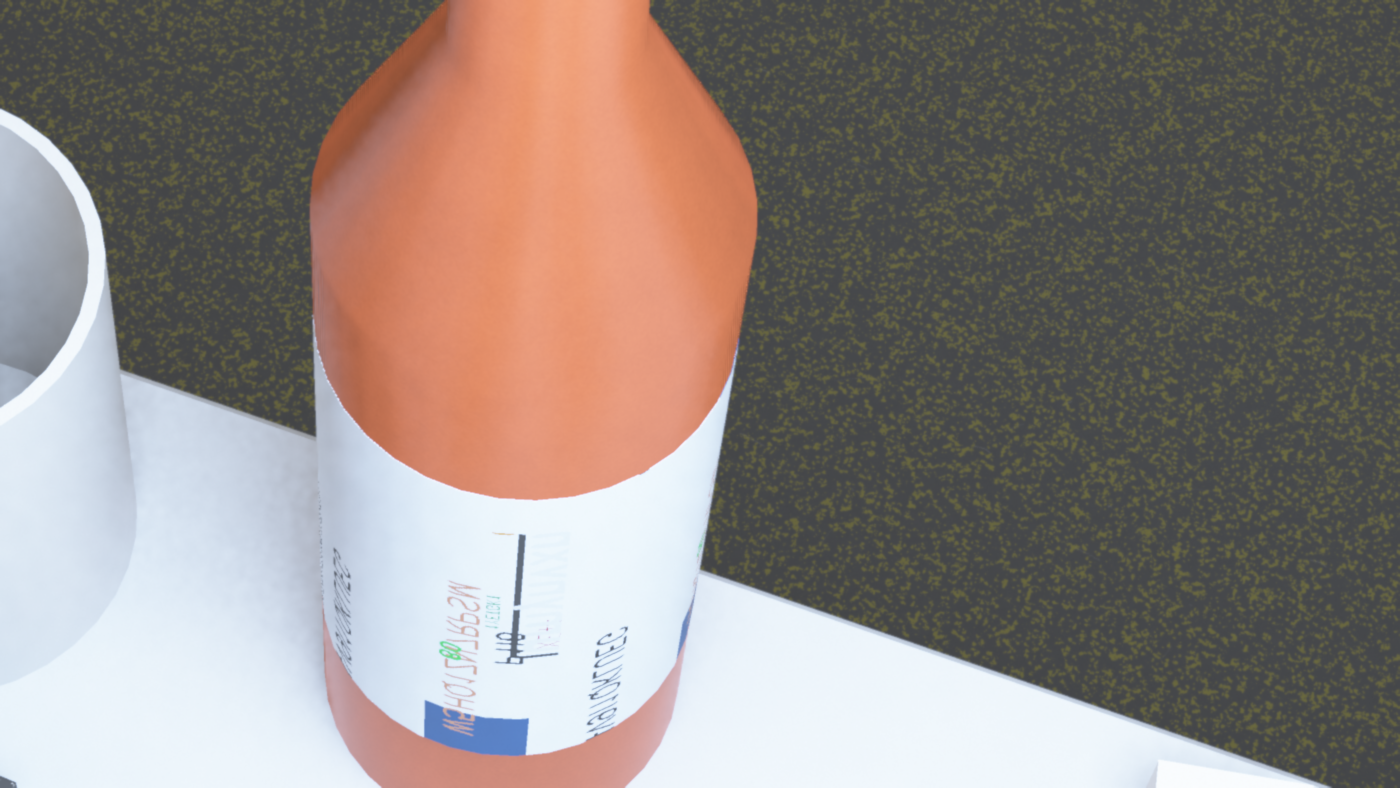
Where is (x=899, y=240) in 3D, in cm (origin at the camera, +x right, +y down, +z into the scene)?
(9.6, -7.4, 174.3)

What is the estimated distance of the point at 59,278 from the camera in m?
0.746

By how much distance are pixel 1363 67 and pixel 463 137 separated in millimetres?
1307

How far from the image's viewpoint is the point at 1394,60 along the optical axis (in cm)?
181.8

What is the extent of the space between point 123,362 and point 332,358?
42.25 inches

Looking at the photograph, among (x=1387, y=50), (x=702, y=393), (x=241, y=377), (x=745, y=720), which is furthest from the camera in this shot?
(x=1387, y=50)

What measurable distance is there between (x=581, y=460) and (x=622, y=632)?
7.9 cm

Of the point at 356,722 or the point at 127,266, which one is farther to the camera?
the point at 127,266

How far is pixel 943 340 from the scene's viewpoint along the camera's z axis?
1.718 meters

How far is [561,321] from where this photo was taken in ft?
1.921

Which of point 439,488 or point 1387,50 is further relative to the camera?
point 1387,50

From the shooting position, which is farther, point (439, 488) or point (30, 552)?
point (30, 552)

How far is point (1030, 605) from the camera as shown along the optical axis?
165.2 centimetres

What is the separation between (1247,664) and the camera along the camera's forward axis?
164.6cm

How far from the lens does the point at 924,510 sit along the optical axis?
1672 millimetres

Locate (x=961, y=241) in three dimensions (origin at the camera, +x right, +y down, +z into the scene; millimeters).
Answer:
(126, -74, 1746)

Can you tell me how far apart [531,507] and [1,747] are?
7.19 inches

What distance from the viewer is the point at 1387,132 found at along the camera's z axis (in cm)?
179.6

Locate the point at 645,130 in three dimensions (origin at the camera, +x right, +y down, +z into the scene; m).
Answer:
(-0.009, -0.042, 0.572)

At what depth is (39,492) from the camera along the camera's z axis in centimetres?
70.6

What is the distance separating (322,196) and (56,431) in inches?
4.54

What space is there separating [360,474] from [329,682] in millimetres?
121

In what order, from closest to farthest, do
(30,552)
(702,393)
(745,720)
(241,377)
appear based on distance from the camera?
1. (702,393)
2. (30,552)
3. (745,720)
4. (241,377)
